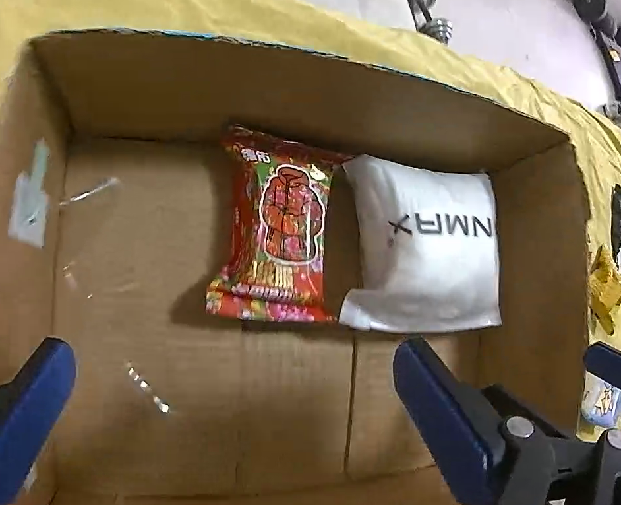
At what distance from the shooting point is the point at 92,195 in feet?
0.71

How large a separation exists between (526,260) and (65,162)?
0.33 meters

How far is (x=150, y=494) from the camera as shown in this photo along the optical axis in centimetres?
21.3

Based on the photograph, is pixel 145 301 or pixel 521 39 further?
pixel 521 39

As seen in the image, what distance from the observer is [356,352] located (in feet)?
0.91

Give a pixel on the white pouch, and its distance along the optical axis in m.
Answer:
(424, 251), 0.230 m

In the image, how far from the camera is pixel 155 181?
23.3cm

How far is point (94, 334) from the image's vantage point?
0.21 meters

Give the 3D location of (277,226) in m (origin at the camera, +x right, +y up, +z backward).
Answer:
(-0.019, 0.015, -0.225)

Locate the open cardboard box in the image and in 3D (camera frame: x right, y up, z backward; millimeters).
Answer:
(18, 276), at (-133, -14, -151)

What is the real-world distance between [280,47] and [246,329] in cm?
16.7

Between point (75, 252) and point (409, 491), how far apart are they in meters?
0.28

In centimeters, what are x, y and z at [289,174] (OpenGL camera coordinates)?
(-1.2, 4.6, -23.5)

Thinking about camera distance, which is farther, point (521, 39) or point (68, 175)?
point (521, 39)

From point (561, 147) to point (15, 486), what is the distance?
32.8 cm

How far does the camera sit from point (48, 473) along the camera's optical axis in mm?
178

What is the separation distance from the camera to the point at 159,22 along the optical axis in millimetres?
242

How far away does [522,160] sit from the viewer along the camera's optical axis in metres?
0.28

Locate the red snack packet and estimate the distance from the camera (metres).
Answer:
[275, 230], 0.224 metres

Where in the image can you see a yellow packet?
(609, 287)

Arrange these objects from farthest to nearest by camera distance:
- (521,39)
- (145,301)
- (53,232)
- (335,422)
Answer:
(521,39) → (335,422) → (145,301) → (53,232)
